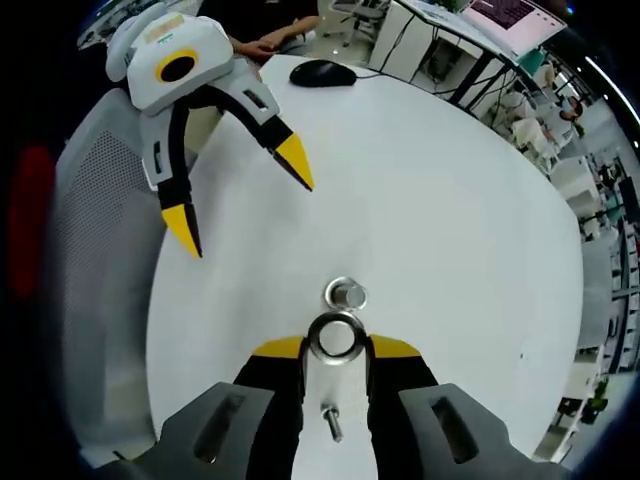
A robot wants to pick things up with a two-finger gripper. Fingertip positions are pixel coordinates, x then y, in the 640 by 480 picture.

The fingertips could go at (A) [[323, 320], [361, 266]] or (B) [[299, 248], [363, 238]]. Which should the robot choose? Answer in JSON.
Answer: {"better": "A", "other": "misses"}

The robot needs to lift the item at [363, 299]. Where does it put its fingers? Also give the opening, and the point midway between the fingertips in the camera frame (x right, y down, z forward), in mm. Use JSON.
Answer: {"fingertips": [[344, 318], [349, 272]], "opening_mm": 40, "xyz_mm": [17, 43, 178]}

